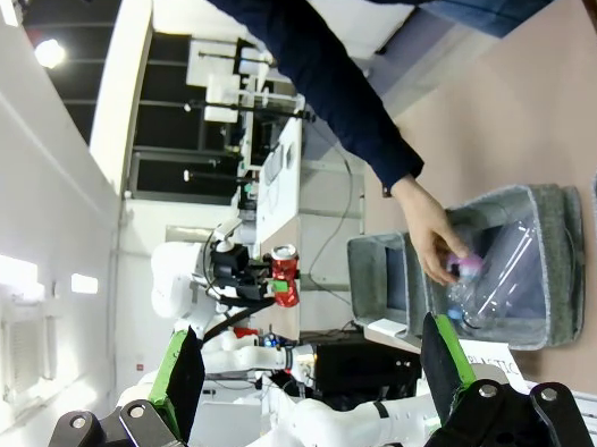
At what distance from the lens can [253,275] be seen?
2.714ft

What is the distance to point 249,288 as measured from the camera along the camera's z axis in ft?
2.682

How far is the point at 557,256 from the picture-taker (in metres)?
0.458

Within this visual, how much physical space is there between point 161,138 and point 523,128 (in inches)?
214.68

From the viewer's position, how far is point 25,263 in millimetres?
2343

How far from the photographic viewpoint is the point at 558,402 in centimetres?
8.7

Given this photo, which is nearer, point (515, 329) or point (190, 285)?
point (515, 329)

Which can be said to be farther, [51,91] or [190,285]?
[51,91]

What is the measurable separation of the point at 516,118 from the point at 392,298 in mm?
560

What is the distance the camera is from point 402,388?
2067 millimetres

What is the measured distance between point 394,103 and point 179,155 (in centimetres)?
353.9

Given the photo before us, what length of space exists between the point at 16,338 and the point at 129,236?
9.911 ft

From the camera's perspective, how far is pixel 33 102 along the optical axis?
2.325 m

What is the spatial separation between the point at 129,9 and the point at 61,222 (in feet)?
11.833

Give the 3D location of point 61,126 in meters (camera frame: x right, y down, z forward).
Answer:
(-1.911, -0.797, 2.904)

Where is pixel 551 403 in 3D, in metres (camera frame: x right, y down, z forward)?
(0.067, 0.047, 0.087)

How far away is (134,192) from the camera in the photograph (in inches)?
204.94

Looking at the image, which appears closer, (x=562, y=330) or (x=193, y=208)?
(x=562, y=330)

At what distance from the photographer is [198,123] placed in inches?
222.09

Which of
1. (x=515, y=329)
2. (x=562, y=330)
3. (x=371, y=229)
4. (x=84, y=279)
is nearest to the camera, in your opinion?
(x=562, y=330)

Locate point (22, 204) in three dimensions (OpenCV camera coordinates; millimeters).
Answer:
(-1816, -135, 2292)

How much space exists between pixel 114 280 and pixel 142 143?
6.261 ft

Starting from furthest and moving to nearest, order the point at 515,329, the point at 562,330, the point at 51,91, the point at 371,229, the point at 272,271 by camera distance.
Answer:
1. the point at 51,91
2. the point at 371,229
3. the point at 272,271
4. the point at 515,329
5. the point at 562,330
